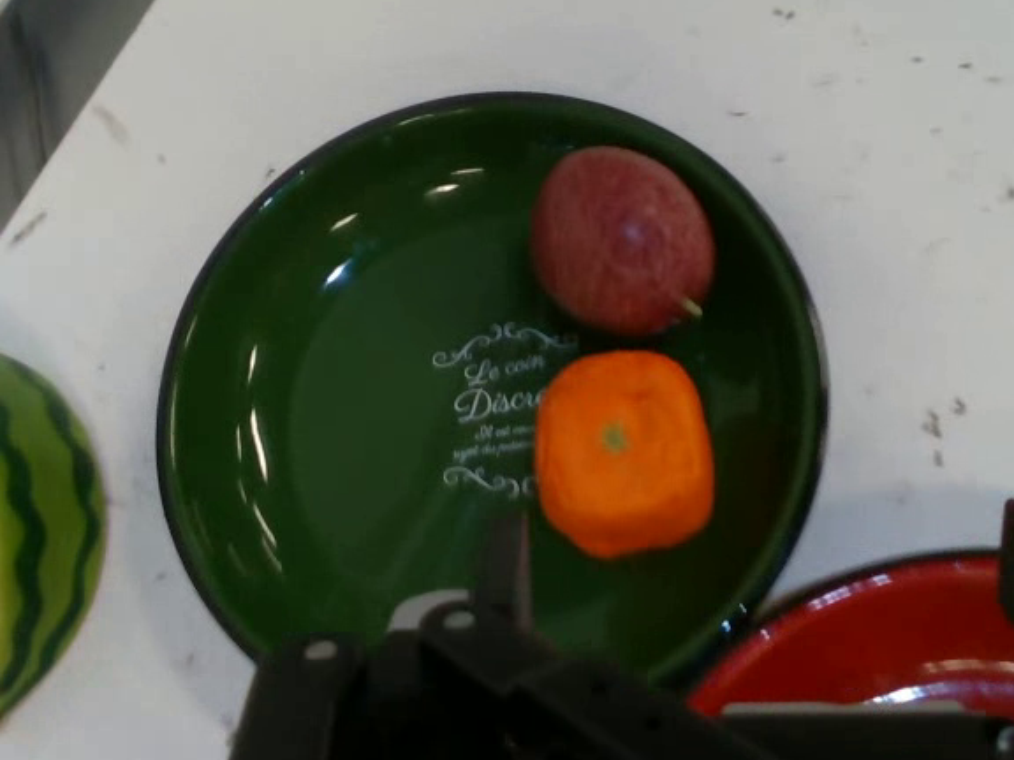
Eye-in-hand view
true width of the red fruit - 0.060 m
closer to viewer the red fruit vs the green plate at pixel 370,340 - the red fruit
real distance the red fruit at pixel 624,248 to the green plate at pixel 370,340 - 0.111 m
